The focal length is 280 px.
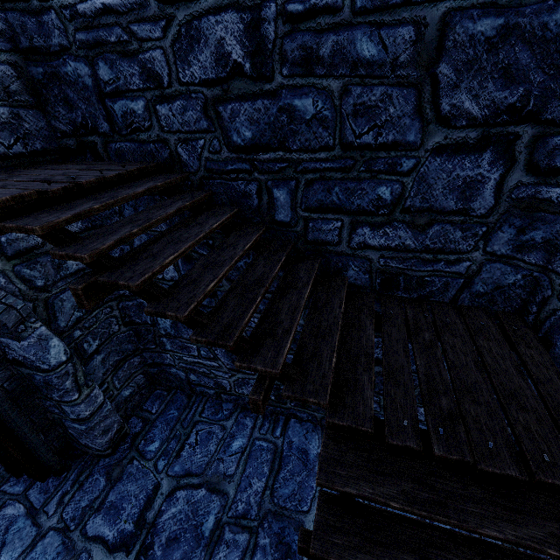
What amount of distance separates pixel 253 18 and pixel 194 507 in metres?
6.27

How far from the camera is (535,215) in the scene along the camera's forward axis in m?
2.68

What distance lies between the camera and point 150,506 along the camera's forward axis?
4.38 meters

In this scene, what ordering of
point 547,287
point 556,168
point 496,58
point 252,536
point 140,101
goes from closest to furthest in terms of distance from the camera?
point 496,58
point 556,168
point 547,287
point 140,101
point 252,536

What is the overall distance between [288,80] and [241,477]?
563 cm

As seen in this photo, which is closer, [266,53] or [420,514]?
[420,514]

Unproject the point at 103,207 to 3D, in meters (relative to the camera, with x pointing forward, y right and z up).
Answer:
(2.32, -1.46, 0.60)

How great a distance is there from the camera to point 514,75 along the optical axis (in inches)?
89.2

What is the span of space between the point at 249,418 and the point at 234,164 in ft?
15.5

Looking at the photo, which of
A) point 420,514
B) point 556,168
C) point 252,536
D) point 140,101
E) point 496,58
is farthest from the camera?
point 252,536

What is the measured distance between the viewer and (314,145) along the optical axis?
2.94m

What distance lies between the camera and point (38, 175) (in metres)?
2.84

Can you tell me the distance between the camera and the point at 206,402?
5930mm

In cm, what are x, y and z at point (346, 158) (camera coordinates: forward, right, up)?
(292, 69, 126)

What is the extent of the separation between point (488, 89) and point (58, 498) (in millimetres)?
7704

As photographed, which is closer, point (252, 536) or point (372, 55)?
point (372, 55)

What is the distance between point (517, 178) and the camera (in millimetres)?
2598

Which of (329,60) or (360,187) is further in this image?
(360,187)

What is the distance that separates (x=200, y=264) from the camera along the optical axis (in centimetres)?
257

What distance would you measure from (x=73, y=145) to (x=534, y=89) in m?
5.01

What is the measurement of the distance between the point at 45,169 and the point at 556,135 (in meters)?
5.13

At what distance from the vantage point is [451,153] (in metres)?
2.64

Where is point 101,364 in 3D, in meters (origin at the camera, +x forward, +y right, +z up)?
(4.87, -3.11, -1.47)
